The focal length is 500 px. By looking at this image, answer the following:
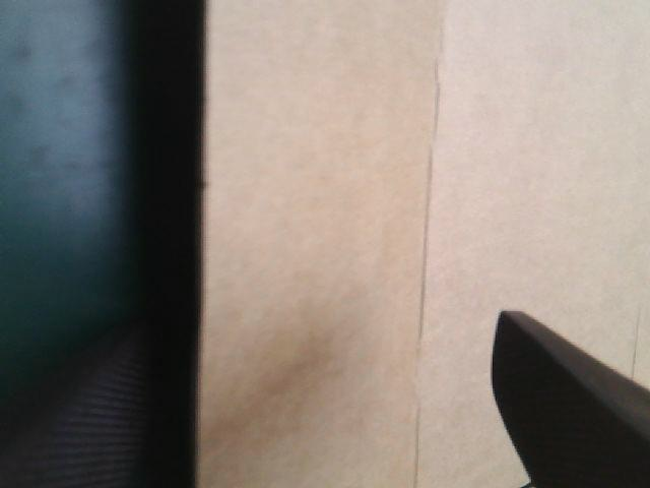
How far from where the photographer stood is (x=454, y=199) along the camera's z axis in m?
0.18

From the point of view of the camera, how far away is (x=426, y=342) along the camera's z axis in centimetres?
18.7

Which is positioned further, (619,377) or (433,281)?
(433,281)

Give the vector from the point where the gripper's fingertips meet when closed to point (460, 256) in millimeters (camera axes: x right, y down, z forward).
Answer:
(51, -17, 71)

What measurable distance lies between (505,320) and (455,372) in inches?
3.83

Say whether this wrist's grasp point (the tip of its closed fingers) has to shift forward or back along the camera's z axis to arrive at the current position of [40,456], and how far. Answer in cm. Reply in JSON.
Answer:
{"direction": "back", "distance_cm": 4.6}

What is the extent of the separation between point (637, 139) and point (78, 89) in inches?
10.03

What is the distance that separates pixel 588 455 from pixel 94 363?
0.09 meters

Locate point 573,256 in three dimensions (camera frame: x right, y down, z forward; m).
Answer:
(0.119, 0.018, 0.239)

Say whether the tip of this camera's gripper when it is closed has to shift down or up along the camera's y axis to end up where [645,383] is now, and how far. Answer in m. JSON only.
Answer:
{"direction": "down", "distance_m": 0.071}

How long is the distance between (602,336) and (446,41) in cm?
19.3

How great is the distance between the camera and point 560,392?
0.09 m

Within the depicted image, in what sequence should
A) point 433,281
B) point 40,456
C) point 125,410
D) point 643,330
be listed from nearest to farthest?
point 40,456, point 125,410, point 433,281, point 643,330

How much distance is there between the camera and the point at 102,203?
0.11m

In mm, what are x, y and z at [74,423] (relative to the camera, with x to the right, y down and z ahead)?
(-41, 34, 84)

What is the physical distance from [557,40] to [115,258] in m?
0.18

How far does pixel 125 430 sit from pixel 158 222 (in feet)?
0.15

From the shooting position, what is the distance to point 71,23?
4.10 inches

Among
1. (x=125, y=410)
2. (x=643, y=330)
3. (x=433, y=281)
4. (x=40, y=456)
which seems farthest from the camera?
(x=643, y=330)

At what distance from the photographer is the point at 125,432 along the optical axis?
0.336ft

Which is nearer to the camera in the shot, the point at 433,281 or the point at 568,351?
the point at 568,351

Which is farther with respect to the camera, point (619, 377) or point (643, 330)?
point (643, 330)

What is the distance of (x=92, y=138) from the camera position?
110mm

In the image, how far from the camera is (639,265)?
28.0cm

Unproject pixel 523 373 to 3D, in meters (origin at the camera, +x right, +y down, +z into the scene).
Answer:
(0.041, 0.032, 0.104)

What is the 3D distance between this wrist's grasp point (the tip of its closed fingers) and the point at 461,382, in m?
0.11

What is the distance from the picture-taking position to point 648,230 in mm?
278
